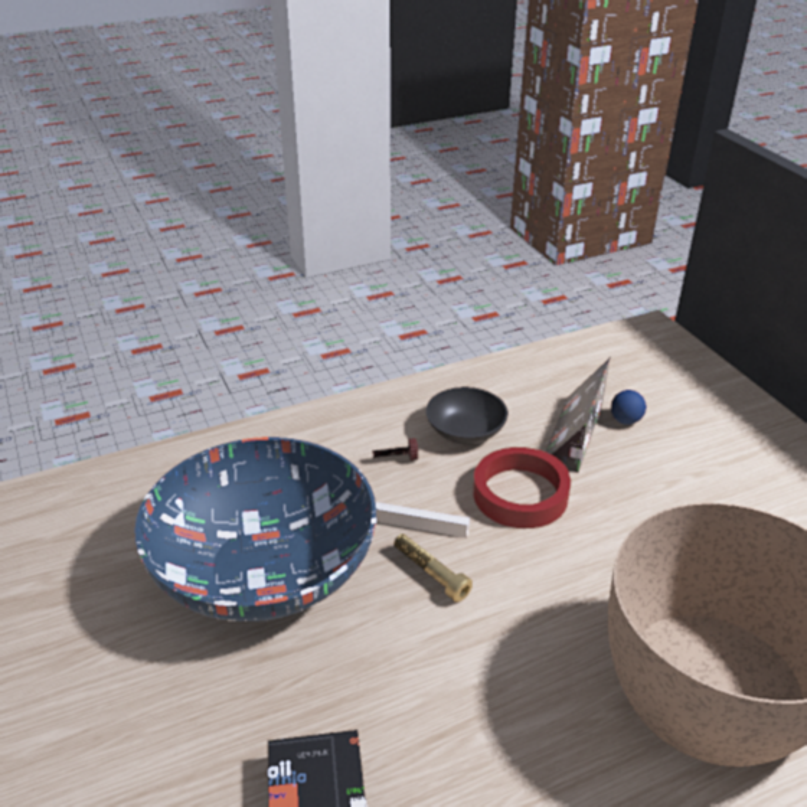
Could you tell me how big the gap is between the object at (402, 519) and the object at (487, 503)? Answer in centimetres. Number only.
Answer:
2.9
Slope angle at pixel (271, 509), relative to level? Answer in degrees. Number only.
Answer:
29
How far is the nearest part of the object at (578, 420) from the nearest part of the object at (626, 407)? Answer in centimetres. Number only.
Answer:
1.1
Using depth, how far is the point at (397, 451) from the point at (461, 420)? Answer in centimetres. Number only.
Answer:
10.0
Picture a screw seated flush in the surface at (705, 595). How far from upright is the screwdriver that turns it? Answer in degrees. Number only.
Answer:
68
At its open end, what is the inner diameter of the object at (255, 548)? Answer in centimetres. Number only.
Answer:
20.7
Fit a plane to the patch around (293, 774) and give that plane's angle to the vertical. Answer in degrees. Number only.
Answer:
90
